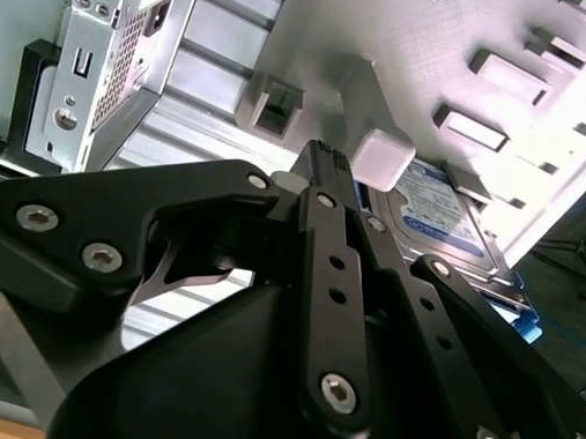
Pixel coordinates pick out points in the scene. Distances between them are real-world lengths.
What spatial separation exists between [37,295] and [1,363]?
0.020m

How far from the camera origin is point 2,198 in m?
0.074

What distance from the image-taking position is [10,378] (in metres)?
0.079

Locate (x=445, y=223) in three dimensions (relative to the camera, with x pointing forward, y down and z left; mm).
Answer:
(295, 2, -98)

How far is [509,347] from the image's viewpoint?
0.101m

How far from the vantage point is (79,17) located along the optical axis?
0.530ft

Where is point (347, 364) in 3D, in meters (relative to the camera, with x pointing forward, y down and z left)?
(0.071, 0.022, -0.008)

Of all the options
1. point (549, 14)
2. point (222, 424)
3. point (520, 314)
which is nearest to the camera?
point (222, 424)

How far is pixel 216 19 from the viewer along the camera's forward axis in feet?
1.056

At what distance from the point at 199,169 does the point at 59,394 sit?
5.8 cm

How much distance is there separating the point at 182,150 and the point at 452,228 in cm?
22.5

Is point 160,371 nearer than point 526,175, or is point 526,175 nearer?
point 160,371

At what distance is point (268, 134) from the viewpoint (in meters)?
0.323

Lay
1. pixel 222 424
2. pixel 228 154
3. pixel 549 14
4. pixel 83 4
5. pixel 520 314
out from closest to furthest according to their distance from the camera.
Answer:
pixel 222 424 < pixel 83 4 < pixel 520 314 < pixel 549 14 < pixel 228 154

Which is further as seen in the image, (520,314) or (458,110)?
(458,110)

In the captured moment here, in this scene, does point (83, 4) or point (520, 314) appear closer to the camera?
point (83, 4)

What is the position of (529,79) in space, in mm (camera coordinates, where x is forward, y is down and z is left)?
(323, -101, -170)

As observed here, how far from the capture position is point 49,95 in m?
0.181

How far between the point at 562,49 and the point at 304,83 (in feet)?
0.588

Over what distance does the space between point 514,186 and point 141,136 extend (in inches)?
12.67

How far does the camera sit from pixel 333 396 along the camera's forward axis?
0.066m

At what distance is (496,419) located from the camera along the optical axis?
0.073 m
